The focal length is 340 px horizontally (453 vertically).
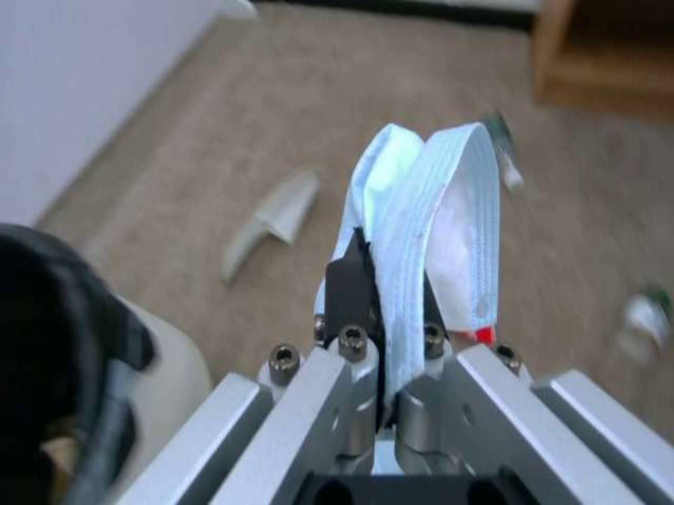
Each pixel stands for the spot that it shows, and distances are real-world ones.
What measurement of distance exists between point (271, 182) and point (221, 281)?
9.01 inches

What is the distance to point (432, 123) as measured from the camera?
88.8 cm

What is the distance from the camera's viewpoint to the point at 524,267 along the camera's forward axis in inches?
25.81

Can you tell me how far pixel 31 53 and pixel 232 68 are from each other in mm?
499

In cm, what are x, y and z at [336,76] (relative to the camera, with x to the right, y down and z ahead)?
(-0.2, -40.1, 103.3)

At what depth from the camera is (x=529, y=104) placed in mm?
903

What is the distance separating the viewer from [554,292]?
62.4cm

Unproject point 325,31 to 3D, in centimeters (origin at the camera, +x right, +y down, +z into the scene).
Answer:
(-4.1, -57.4, 117.6)

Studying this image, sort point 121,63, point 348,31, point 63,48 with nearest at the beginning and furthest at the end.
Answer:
point 63,48
point 121,63
point 348,31

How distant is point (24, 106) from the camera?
28.76 inches

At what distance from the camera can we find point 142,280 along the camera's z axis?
70.7 centimetres

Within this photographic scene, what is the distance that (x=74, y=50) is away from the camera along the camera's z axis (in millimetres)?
810

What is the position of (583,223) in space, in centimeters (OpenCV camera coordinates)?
(50.6, -4.5, 69.7)

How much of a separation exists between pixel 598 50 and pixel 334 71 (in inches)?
27.57

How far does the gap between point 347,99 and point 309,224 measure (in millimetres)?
368

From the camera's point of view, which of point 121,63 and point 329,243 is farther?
point 121,63

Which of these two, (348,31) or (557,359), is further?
(348,31)

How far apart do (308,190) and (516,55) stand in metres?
0.751

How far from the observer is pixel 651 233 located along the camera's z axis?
67.1cm

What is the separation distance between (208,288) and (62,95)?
524mm

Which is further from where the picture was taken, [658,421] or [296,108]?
[296,108]

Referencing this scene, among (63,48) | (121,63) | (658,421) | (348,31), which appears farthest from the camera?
(348,31)

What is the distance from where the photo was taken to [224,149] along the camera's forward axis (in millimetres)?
897
